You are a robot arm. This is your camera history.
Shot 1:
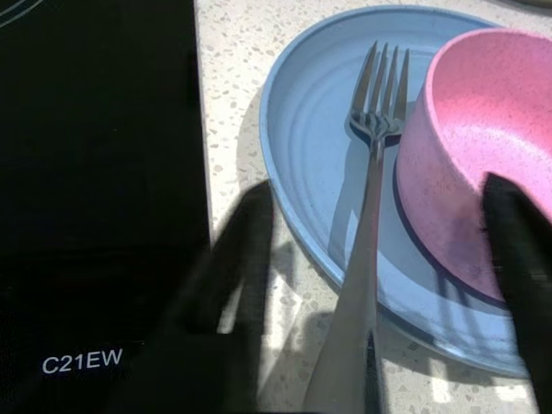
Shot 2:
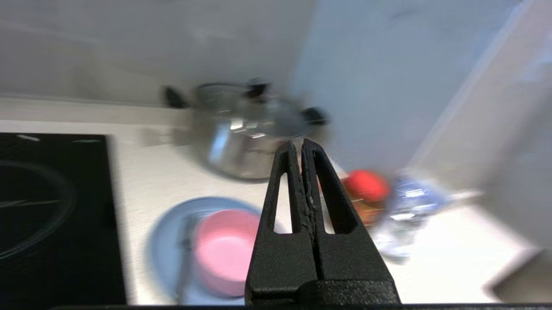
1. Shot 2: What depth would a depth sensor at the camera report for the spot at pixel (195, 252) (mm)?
The camera is 375 millimetres from the spot at pixel (195, 252).
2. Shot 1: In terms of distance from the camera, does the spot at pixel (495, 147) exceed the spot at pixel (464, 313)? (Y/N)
Y
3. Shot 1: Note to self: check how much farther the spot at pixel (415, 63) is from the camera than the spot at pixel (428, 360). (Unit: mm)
It's 77 millimetres deeper.
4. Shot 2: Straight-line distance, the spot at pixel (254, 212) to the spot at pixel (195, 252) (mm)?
It comes to 140 millimetres.
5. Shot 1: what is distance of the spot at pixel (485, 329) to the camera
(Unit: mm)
It's 170 millimetres away.
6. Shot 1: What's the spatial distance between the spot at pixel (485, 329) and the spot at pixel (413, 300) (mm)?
Around 30 millimetres.
